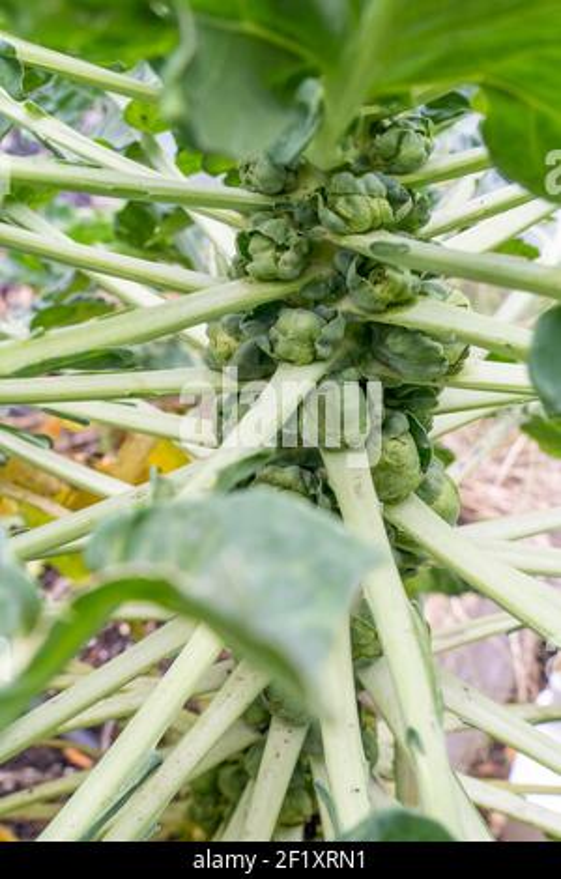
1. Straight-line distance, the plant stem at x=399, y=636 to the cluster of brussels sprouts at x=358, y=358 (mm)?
~144 mm.
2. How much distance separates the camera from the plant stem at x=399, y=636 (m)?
~0.617 m.
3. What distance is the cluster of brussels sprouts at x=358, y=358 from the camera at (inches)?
~28.1 in.
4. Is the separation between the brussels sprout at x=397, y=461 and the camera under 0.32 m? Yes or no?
No.
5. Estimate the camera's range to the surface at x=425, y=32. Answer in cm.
~52.6 cm.
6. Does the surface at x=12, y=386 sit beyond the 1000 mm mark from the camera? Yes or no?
No.
